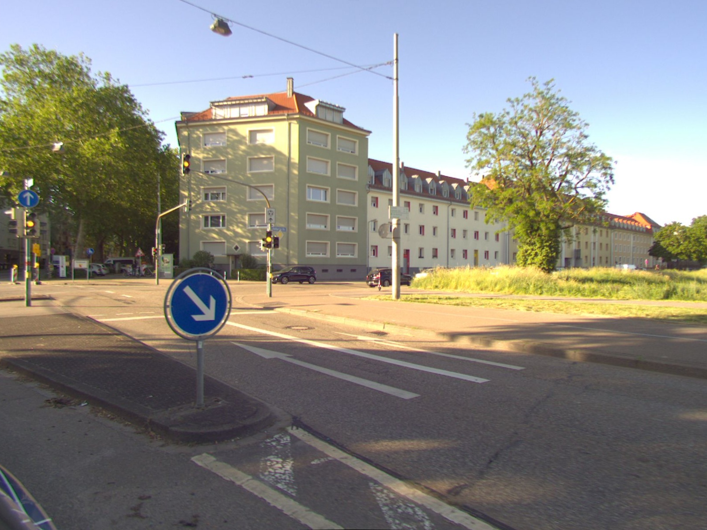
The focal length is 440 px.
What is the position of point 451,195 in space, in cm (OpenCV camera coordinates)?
(1384, -945, 6189)

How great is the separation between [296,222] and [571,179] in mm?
25668

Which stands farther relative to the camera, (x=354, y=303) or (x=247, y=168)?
(x=247, y=168)

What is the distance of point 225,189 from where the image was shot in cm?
4832

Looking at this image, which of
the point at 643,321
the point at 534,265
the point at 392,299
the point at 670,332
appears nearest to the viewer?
the point at 670,332

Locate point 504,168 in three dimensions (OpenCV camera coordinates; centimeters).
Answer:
(1234, -772, 3596)

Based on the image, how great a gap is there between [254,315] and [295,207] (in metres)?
35.5

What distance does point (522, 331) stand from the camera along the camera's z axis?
8.89 meters

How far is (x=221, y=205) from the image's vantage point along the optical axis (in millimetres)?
47635

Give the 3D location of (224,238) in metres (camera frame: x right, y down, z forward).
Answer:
(-14.03, -2.76, 48.09)

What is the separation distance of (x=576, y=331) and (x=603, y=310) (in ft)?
10.4

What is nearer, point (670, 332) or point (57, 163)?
point (670, 332)

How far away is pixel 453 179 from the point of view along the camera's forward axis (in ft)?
226

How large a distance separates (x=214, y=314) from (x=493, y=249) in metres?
64.2

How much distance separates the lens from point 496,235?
2801 inches

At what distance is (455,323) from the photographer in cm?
1006

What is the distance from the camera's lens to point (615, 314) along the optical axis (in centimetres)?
1052

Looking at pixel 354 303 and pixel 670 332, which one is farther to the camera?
pixel 354 303

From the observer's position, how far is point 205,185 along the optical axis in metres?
48.6

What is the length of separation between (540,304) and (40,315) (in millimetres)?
12220

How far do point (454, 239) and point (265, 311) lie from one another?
53.9 m

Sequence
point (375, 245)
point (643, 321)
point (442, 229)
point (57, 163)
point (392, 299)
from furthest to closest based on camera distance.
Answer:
point (442, 229)
point (375, 245)
point (57, 163)
point (392, 299)
point (643, 321)

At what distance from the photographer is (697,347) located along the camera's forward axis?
273 inches
